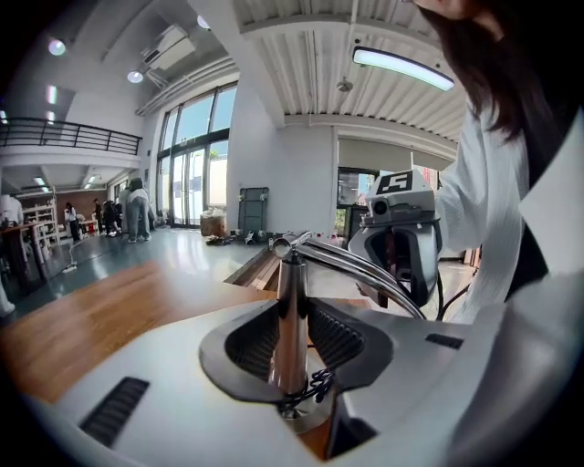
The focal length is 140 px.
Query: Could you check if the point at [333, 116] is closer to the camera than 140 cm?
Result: no
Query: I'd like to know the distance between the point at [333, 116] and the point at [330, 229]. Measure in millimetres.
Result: 2319 mm
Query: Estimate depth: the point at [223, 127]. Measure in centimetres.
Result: 294.2 cm
